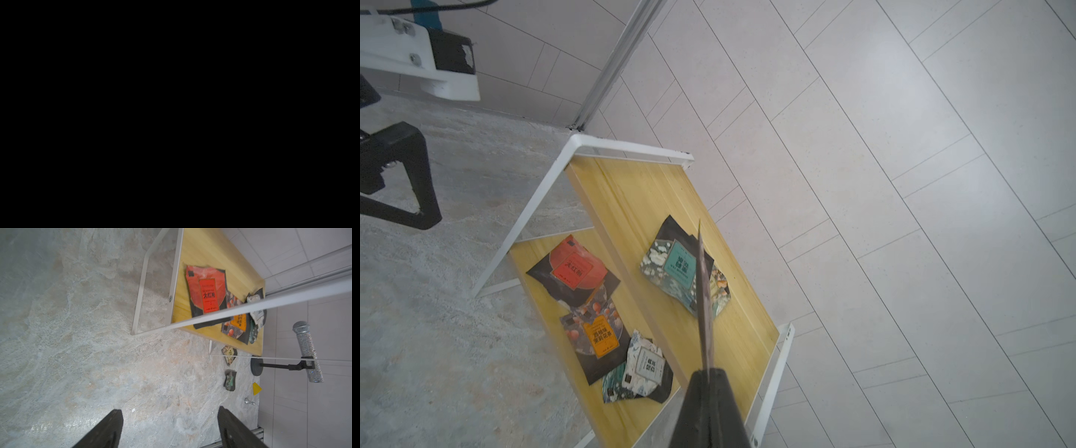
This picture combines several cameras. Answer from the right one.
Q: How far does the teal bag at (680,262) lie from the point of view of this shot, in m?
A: Approximately 0.270 m.
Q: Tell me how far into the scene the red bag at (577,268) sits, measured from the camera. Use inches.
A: Its depth is about 14.7 in.
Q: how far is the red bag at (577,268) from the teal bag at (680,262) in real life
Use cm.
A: The distance is about 19.6 cm.
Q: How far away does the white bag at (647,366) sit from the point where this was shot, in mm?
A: 373 mm, roughly.
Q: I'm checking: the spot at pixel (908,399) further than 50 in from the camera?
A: No
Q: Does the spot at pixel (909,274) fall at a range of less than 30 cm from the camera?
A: No
